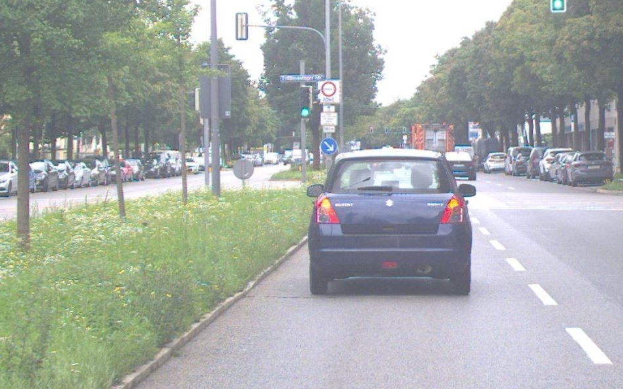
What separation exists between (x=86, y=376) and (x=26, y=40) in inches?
469

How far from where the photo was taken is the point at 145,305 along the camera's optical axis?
16517mm

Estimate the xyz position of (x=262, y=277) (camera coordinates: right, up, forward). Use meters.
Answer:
(-0.52, -0.87, 23.64)

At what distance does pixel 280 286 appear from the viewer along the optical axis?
2468cm

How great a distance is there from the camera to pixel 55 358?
11558mm

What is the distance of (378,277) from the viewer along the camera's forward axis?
22.7m

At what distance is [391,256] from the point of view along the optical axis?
21.9 metres

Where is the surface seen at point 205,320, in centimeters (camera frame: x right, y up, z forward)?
(-75, -89, 1593)

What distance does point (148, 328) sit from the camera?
14.7 metres

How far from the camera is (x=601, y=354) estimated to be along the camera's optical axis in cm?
1662

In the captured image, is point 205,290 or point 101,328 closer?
point 101,328

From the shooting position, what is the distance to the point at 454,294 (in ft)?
77.3

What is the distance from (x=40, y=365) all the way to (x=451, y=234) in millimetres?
10735

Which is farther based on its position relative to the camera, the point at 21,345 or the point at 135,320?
the point at 135,320

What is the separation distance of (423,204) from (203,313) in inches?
253

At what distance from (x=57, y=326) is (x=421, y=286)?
9.04 meters

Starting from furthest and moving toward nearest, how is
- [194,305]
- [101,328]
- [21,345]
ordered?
[194,305], [101,328], [21,345]

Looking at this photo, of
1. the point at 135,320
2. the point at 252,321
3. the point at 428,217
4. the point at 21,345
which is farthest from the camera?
the point at 428,217

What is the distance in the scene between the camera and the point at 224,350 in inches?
659

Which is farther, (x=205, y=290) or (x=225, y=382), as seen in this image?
(x=205, y=290)

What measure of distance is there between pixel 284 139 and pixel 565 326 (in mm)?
59135

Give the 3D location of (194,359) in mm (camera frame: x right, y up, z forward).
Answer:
(-828, -1162, 15884)

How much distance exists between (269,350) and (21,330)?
3745 millimetres
